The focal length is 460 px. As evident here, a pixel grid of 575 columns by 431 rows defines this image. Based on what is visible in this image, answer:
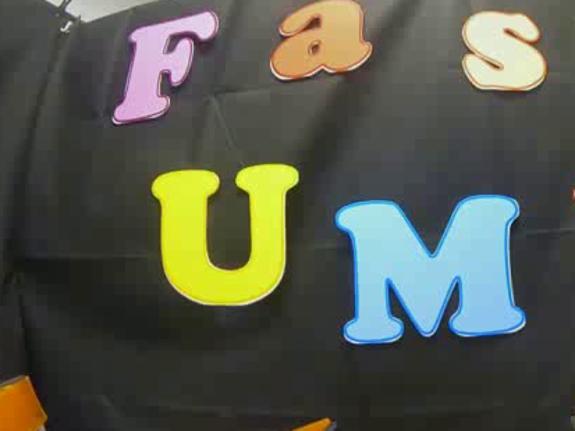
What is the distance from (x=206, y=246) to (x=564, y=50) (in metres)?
0.955

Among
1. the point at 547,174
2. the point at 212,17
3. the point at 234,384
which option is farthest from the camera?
the point at 212,17

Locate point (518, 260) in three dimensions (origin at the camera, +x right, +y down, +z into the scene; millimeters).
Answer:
(433, 98, 763)

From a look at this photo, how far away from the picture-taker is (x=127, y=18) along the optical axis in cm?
105.9

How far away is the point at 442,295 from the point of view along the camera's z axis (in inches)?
31.27

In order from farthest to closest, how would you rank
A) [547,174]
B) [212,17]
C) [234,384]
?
[212,17] → [234,384] → [547,174]

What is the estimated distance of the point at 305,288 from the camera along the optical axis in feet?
2.934

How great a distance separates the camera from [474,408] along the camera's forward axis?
0.736 metres

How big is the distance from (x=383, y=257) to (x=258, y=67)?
588 millimetres

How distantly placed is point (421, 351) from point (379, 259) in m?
0.218

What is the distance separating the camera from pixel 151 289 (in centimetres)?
97.1

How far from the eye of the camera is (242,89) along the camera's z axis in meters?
1.022

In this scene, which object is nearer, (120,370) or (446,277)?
(446,277)

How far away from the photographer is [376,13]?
38.75 inches

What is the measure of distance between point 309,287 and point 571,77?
0.778 meters

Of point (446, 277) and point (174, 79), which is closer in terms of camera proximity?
point (446, 277)

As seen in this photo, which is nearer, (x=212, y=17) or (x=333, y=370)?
(x=333, y=370)

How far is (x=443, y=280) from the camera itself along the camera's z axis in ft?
2.623

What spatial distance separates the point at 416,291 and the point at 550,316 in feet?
0.879

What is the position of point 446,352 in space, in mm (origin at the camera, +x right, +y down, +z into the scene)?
(289, 299, 778)

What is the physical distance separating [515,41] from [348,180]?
541 millimetres

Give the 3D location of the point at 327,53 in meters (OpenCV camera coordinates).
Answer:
(0.069, -0.423, 0.983)

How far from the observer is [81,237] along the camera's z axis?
983 mm
